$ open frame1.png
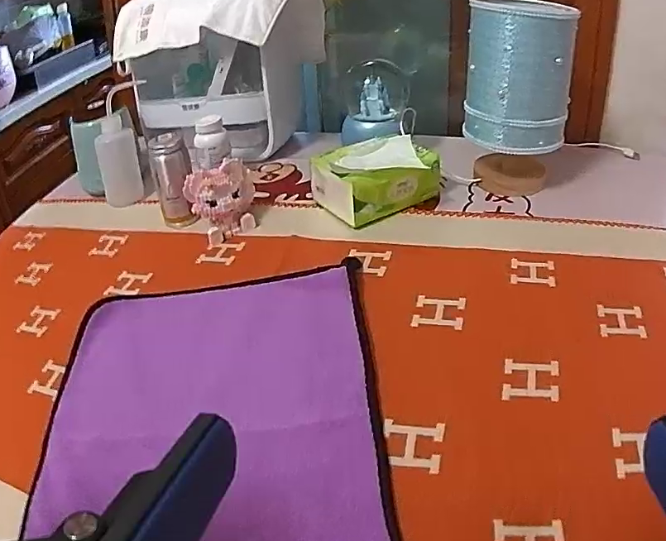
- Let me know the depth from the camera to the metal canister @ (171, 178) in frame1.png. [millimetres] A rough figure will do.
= 607
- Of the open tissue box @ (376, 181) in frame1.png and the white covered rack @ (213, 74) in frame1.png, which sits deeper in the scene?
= white covered rack
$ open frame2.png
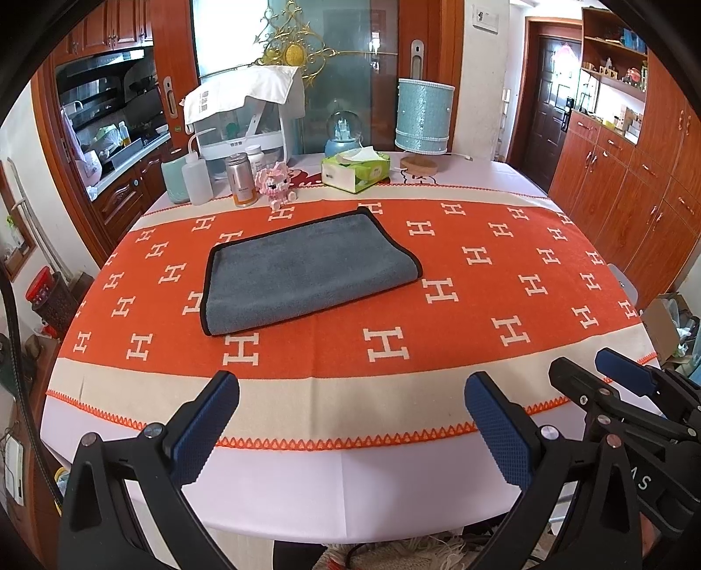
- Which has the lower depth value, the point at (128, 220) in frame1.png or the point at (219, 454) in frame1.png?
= point at (219, 454) in frame1.png
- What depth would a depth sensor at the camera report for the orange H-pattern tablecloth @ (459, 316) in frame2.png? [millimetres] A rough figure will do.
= 333
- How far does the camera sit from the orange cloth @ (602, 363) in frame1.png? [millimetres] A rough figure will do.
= 381
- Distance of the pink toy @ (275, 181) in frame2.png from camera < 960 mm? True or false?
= True
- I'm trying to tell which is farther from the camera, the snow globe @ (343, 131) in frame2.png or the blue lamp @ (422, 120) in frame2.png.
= snow globe
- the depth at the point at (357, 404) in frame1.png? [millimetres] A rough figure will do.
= 383
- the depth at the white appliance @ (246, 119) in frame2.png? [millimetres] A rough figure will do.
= 551
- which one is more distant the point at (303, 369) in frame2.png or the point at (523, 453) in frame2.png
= point at (303, 369) in frame2.png
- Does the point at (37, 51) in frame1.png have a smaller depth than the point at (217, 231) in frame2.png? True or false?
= False
